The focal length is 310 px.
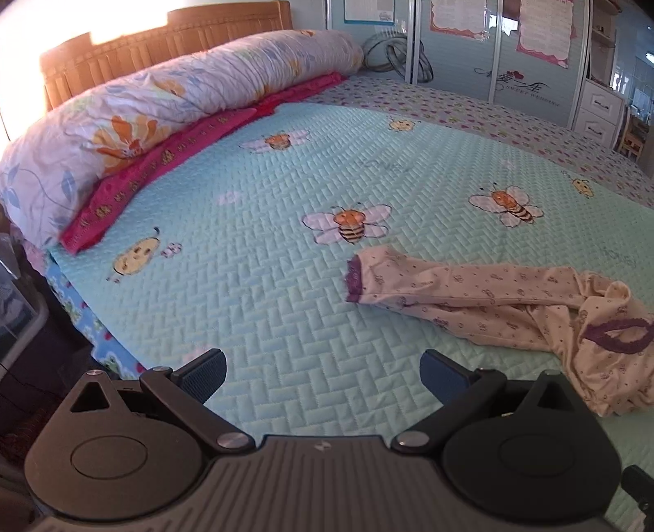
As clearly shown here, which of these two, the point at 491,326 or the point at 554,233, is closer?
the point at 491,326

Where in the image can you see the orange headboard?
[121,52]

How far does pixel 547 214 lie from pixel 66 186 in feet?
3.14

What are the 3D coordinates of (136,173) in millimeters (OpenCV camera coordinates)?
(-424, -213, 573)

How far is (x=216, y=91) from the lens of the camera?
71.8cm

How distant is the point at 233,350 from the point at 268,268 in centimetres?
13.0

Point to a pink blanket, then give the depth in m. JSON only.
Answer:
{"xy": [162, 163], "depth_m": 0.637}

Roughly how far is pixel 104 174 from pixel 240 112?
0.46m

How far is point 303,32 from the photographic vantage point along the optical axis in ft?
3.45

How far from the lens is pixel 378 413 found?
0.26 metres

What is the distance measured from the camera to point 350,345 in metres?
0.32

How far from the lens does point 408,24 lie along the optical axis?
1.71 meters

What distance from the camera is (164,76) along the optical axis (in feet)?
1.98

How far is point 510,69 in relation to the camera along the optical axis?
60.15 inches

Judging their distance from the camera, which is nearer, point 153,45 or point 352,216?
point 352,216

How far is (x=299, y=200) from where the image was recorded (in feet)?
1.73

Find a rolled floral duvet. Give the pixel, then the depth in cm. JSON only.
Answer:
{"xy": [162, 110], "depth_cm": 59.2}

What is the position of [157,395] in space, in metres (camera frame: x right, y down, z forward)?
(-0.049, 0.037, 0.074)

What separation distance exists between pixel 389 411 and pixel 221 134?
786 millimetres

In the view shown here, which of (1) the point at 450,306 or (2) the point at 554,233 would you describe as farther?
(2) the point at 554,233
